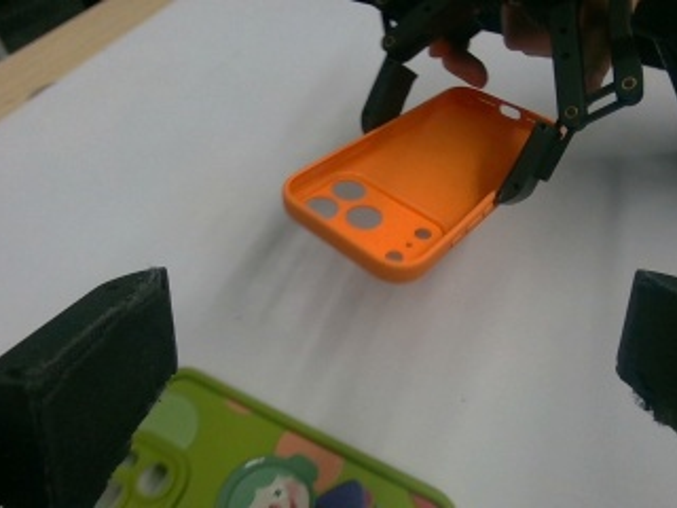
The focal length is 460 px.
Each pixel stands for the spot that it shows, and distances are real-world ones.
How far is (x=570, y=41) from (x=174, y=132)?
10.90 inches

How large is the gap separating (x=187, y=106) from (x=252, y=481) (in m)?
0.290

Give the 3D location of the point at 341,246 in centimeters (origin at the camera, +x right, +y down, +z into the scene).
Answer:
(0.2, -0.3, 19.1)

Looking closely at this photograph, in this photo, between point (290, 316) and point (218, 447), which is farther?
point (290, 316)

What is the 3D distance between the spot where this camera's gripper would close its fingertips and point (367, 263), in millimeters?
71

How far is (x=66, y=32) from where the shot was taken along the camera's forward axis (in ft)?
1.546

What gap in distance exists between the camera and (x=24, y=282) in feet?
0.871

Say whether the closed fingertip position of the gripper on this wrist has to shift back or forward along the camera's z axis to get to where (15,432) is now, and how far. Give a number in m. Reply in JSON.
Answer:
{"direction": "back", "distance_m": 0.058}

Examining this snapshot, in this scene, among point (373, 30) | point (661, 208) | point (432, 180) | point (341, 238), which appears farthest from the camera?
point (373, 30)

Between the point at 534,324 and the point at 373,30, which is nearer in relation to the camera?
the point at 534,324

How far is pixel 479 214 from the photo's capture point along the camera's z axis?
0.198 metres

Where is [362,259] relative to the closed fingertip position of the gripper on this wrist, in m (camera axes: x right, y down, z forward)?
(-0.004, -0.005, 0.072)

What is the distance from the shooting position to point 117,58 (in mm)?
407

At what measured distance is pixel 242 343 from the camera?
24.8 centimetres

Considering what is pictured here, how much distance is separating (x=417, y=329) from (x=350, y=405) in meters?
0.059

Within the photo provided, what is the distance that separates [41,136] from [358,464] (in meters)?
0.320

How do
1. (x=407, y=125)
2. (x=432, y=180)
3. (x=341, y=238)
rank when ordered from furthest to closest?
(x=407, y=125)
(x=432, y=180)
(x=341, y=238)

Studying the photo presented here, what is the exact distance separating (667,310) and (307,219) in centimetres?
14.1

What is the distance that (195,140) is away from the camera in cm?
34.7

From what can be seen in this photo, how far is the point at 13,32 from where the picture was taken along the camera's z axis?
1.683 metres

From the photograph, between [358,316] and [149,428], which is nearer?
[149,428]

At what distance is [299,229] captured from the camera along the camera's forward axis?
29.9 cm

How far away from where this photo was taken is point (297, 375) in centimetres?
23.8

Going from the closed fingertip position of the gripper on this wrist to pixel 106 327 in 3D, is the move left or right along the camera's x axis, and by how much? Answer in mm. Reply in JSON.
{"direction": "left", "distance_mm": 48}

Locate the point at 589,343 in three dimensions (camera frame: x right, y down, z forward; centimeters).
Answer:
(14.5, 5.2, 25.8)

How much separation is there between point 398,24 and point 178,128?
0.201 m

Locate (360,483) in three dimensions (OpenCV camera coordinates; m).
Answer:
(0.010, 0.099, 0.197)
